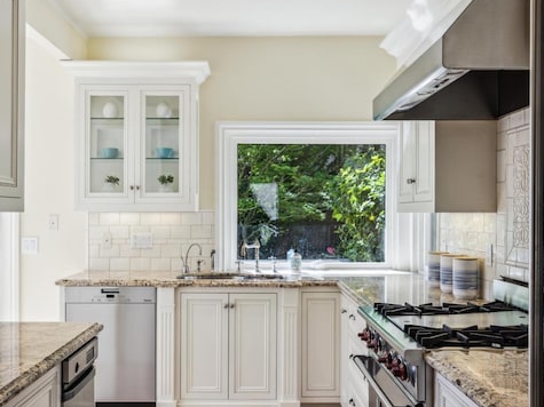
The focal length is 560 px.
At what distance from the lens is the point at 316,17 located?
12.8 ft

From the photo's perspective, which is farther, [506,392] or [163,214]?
[163,214]

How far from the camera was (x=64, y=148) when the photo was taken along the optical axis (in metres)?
4.24

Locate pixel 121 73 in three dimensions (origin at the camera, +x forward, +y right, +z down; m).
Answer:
(3.94, -1.06, -0.92)

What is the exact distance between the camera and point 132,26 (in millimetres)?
4057

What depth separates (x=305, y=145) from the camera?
439 cm

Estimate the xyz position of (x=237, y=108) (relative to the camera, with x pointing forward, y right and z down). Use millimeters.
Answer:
(4295, -265, -734)

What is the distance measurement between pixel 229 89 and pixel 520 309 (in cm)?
266

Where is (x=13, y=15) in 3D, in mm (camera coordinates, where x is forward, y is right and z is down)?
(2152, -1006, -732)

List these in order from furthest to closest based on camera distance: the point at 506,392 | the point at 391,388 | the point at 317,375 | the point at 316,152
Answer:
1. the point at 316,152
2. the point at 317,375
3. the point at 391,388
4. the point at 506,392

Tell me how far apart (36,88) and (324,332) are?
9.29 feet

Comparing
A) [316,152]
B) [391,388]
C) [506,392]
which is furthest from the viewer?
[316,152]

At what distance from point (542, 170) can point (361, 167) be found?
369 cm

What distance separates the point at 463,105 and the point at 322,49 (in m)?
1.76

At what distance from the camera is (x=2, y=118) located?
206 centimetres

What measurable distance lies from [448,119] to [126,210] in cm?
229

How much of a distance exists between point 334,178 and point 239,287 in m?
1.29

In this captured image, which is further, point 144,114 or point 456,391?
point 144,114

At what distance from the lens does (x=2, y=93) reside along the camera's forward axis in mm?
2055

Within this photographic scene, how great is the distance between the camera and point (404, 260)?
172 inches

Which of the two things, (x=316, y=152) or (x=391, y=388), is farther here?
(x=316, y=152)

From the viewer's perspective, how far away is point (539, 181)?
2.48 ft

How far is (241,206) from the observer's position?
4.39m
